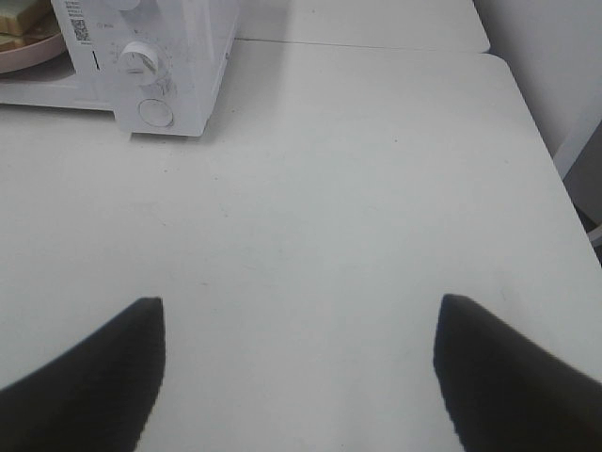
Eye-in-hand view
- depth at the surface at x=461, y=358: 4.2 inches.
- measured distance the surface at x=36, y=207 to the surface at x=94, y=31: 7.1 inches.
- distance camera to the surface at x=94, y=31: 17.2 inches.
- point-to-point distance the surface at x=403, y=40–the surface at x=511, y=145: 10.0 inches.
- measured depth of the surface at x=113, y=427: 3.5 inches.
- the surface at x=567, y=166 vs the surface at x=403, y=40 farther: The surface at x=403, y=40.
